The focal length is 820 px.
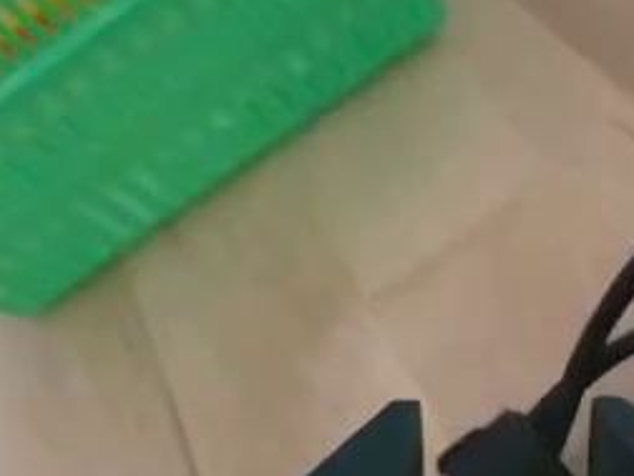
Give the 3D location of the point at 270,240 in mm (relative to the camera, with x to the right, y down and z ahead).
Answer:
(-10, 1, 185)

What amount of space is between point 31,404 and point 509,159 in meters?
0.12

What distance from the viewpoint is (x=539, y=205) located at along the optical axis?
0.513 ft

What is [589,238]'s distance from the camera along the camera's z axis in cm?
14.8

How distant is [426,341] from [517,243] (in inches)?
1.02

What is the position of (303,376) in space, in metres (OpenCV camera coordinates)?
(-0.002, 0.028, 0.163)

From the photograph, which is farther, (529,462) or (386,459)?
(529,462)

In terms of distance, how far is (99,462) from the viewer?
17.7 cm

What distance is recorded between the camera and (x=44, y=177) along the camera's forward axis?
0.564ft

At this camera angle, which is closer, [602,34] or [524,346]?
[524,346]

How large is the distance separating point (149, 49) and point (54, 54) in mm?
17

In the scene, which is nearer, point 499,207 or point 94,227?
point 499,207

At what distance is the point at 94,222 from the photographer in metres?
0.19

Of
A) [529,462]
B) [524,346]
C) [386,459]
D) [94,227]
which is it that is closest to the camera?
[386,459]

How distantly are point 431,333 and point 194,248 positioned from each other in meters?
0.07

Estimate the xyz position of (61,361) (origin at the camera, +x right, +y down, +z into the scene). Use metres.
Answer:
(-0.058, 0.029, 0.198)

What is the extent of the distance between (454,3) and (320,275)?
75 millimetres

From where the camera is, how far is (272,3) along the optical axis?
163mm

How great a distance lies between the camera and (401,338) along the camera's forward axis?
156mm

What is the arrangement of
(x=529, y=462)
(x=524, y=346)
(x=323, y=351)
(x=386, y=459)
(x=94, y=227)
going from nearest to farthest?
(x=386, y=459)
(x=529, y=462)
(x=524, y=346)
(x=323, y=351)
(x=94, y=227)

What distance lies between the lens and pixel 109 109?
0.545ft

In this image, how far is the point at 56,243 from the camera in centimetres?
18.9

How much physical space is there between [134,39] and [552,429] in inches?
3.96
